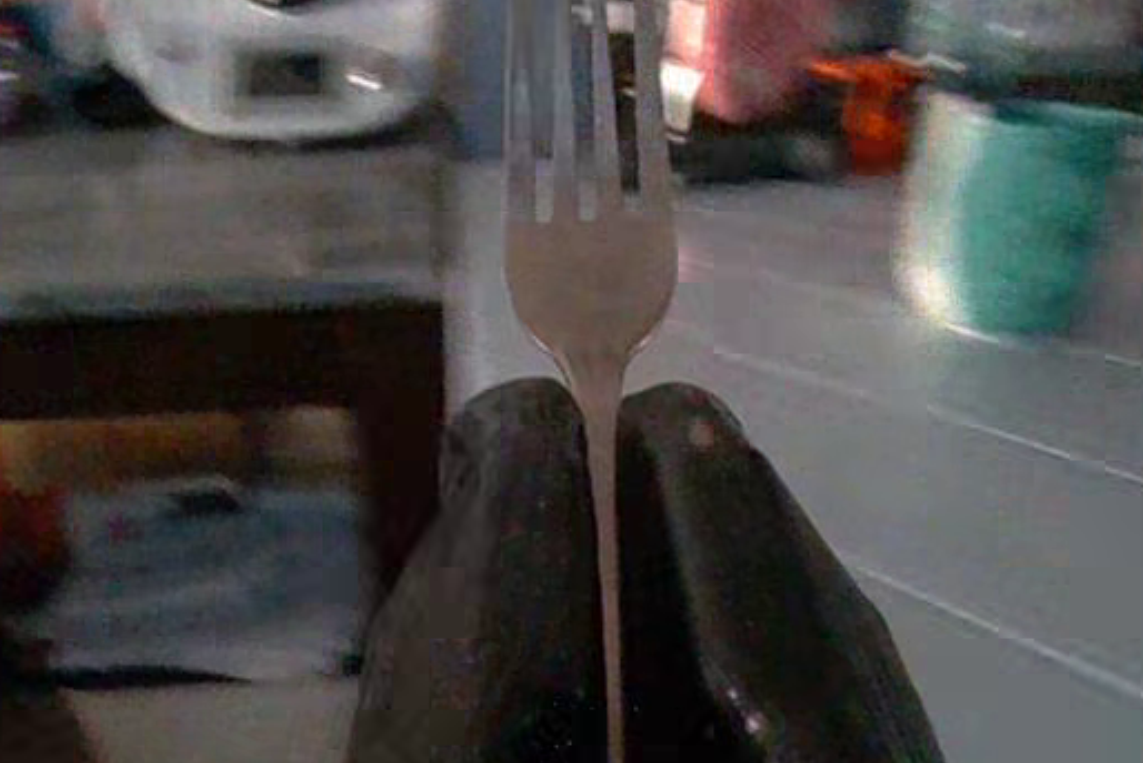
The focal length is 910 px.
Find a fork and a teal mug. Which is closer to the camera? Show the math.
Fork: at (592, 279), depth ≈ 11.4 cm
Teal mug: at (1012, 179), depth ≈ 34.0 cm
Depths: 11.4 < 34.0
Closer: fork
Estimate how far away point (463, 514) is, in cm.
7.3
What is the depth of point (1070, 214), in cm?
33.7
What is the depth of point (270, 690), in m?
0.903
